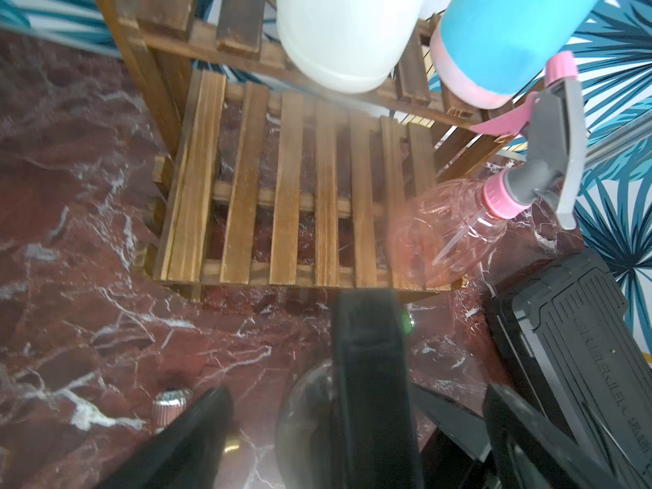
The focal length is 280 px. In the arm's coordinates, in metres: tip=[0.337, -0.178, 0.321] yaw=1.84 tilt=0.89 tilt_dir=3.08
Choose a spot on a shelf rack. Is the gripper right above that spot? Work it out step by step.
Shelf rack: at (287, 188)
Where the gripper would land: (269, 364)
Gap right in the picture ≈ -0.014 m, ignoring height (the point only appears right of the landing spot because of the viewpoint)
Gap up in the picture ≈ 0.160 m
Picture right, in the arm's axes = (cos(yaw), sin(yaw)) = (cos(1.84), sin(1.84)) = (-0.266, 0.964)
Picture up, in the arm's axes = (-sin(yaw), cos(yaw)) = (-0.964, -0.266)
Move = gap right * picture right + gap up * picture up = -0.014 * (-0.266, 0.964) + 0.160 * (-0.964, -0.266) = (-0.151, -0.056) m
Goal = tip + move = (0.337, -0.178) + (-0.151, -0.056) = (0.186, -0.234) m
Length of the move = sqrt((-0.151)^2 + (-0.056)^2) = 0.161 m
Lined up (within 0.02 m)? 0.161 >= 0.02, so no
